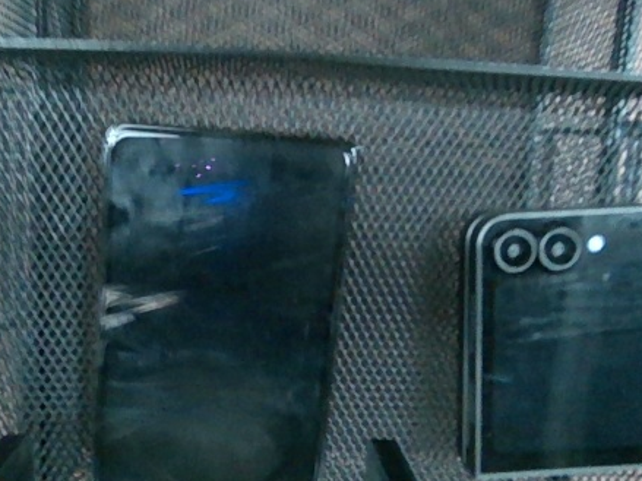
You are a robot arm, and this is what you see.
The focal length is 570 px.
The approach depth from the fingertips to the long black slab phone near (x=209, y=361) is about 0.3 inches.
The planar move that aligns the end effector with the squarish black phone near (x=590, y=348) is 4.5 inches to the right and 1.1 inches up.
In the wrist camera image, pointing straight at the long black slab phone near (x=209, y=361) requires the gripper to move up.
